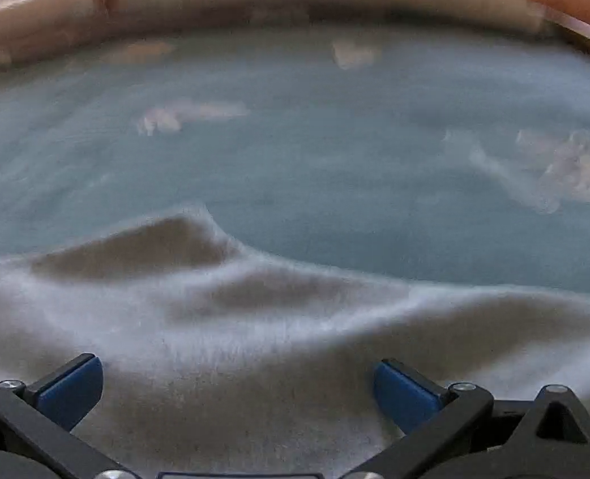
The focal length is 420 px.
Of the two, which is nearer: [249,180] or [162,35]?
[249,180]

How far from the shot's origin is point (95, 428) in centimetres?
14.0

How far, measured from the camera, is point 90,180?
31.2 centimetres

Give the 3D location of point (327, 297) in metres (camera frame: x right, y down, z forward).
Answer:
(0.014, 0.025, 0.183)

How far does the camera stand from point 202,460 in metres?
0.134

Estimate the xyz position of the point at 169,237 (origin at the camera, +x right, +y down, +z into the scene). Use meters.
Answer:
(-0.067, -0.001, 0.219)

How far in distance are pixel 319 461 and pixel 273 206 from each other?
0.547 ft

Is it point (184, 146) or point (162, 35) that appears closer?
point (184, 146)

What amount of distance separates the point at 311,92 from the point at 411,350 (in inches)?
13.36

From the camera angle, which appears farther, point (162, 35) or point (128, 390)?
point (162, 35)

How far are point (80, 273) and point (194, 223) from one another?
70 millimetres

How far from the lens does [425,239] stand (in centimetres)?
23.7

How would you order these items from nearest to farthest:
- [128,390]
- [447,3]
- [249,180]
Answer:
[128,390] < [249,180] < [447,3]

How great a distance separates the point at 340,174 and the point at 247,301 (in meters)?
0.144

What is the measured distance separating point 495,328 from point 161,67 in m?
0.566

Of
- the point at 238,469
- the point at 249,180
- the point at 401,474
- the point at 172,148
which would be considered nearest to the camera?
the point at 401,474

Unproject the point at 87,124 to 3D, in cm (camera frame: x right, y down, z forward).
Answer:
(-22.3, -12.9, 41.1)

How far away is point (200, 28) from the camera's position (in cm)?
77.7

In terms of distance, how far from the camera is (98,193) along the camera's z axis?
0.295 meters

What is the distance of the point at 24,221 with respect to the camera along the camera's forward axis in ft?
0.899

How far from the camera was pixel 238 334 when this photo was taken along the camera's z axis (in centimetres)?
17.2

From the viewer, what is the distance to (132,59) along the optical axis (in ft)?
2.063

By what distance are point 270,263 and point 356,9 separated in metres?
0.744
